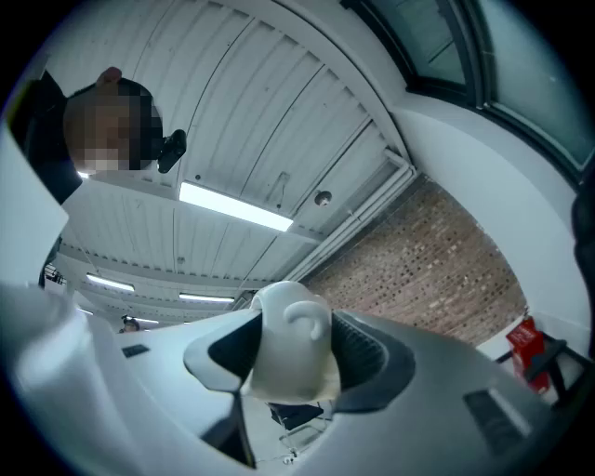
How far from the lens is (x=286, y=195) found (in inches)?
66.37

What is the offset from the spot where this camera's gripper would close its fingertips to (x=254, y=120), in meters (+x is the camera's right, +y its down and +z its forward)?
(-0.380, -1.093, 0.871)

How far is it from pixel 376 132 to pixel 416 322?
2.298m

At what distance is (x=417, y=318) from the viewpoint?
1214mm

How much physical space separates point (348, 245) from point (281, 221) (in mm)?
1273

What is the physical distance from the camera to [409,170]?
1372 millimetres

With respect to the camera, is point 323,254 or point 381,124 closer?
point 381,124

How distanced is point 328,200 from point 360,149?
81.7 centimetres

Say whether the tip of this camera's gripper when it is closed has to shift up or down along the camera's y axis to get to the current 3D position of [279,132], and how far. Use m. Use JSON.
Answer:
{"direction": "up", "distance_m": 1.055}

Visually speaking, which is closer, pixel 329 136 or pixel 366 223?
pixel 329 136

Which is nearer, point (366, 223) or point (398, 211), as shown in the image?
point (398, 211)

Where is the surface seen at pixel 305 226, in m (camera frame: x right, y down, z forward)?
(0.109, -0.204, 2.217)

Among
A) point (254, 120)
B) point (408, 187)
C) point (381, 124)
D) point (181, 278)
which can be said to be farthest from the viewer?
point (181, 278)

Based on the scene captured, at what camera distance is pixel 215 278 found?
2529 mm

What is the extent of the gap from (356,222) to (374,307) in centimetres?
120.1

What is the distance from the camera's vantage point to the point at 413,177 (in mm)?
1461

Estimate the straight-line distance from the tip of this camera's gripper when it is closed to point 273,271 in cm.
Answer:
301.1

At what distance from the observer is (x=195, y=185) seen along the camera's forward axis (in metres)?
0.964

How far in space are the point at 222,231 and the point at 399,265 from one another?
2.404 metres

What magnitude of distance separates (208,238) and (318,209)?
165.1cm

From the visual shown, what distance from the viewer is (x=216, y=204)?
1.147 metres

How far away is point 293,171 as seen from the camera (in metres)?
1.470

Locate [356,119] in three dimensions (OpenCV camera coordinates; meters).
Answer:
(0.617, -1.276, 1.159)

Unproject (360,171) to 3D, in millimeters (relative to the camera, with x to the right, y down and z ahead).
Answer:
(830, -913, 1692)

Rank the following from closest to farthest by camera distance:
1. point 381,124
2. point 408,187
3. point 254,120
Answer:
point 254,120 → point 381,124 → point 408,187

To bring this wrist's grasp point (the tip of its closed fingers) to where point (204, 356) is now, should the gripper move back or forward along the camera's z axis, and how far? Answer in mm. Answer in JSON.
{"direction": "back", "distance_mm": 57}

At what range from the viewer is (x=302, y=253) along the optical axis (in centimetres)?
274.2
